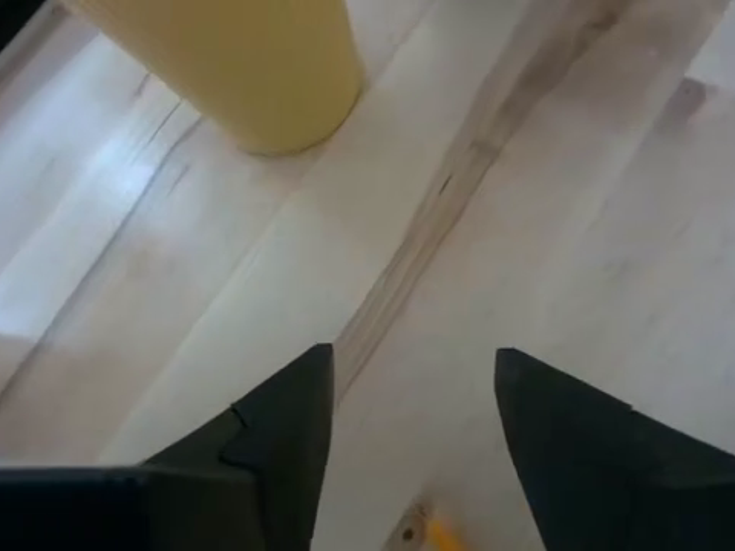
Query: How far from the camera would you say the spot at pixel <77, 267> is? Use cm.
Result: Roughly 18 cm.
Query: I'm trying to tell which is farther from the camera, the spot at pixel <434, 505> or the spot at pixel <74, 397>.
Result: The spot at pixel <74, 397>.
Query: Compute the depth of the spot at pixel <504, 522> in camera coordinates. Use cm.
Result: Roughly 12 cm.
Query: From this vantage point, how far off is the spot at pixel <207, 78>? Use cm.
Result: Roughly 13 cm.
Query: From this vantage point, how far off is the spot at pixel <195, 172>? Use cm.
Result: Roughly 18 cm.
Query: Is the spot at pixel <385, 25> less than 10 cm from the camera?
Result: Nope.
